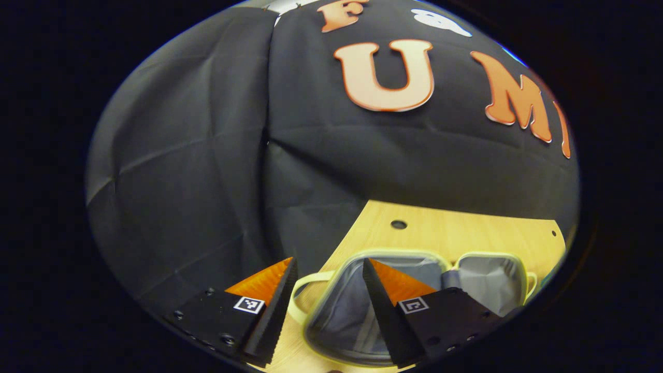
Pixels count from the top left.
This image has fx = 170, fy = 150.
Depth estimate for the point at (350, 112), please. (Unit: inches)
about 18.7 inches
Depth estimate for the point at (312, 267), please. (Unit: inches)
about 30.7 inches
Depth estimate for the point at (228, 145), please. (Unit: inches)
about 19.6 inches
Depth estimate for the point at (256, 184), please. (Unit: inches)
about 25.4 inches
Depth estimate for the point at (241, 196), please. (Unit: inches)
about 23.1 inches
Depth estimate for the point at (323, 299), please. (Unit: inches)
about 8.0 inches
